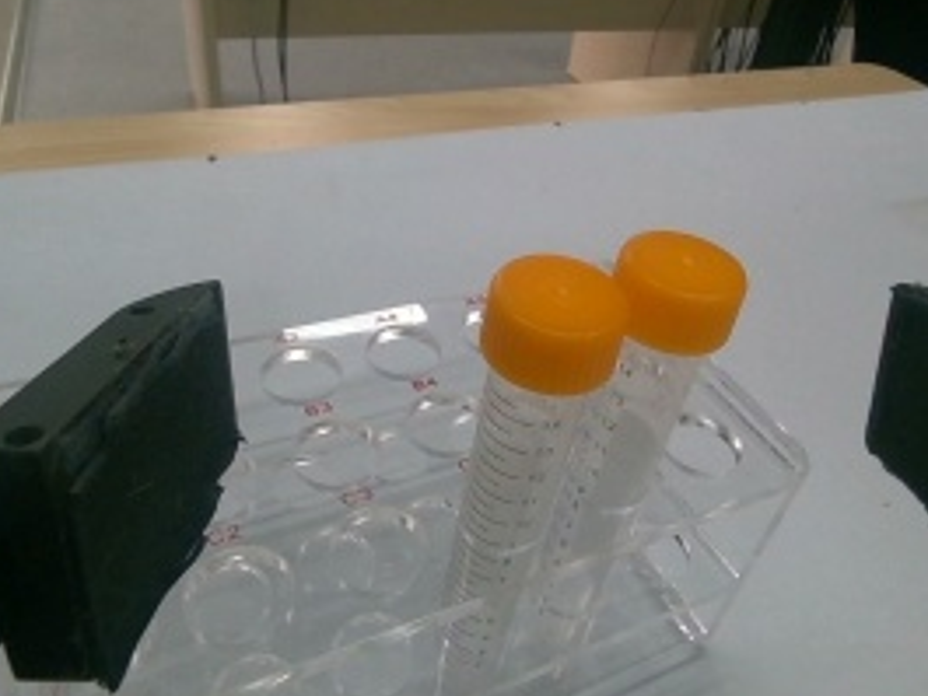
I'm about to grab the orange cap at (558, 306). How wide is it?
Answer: about 0.020 m
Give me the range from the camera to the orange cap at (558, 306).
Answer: about 0.109 m
